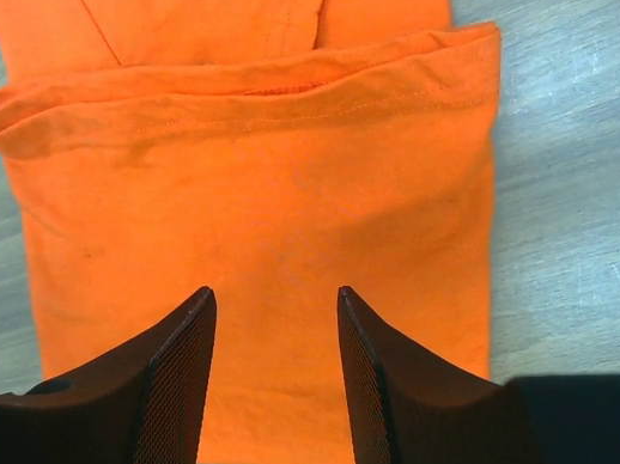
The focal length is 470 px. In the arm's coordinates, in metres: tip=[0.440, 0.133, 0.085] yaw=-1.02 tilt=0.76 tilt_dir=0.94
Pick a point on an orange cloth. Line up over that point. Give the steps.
Orange cloth: pixel (250, 122)
Going straight down, the gripper lands at: (329, 254)
Error right in the image ≈ -0.031 m
Error up in the image ≈ 0.058 m
Image right, in the arm's axes = (cos(yaw), sin(yaw)) = (cos(-1.02), sin(-1.02)) = (0.523, -0.852)
Image up, in the arm's axes = (-sin(yaw), cos(yaw)) = (0.852, 0.523)
Move = error right * image right + error up * image up = -0.031 * (0.523, -0.852) + 0.058 * (0.852, 0.523) = (0.033, 0.057) m
Target = tip + move = (0.440, 0.133) + (0.033, 0.057) = (0.473, 0.190) m
Distance to move = sqrt(0.033^2 + 0.057^2) = 0.066 m
Lined up already (within 0.02 m)? 0.066 >= 0.02, so no
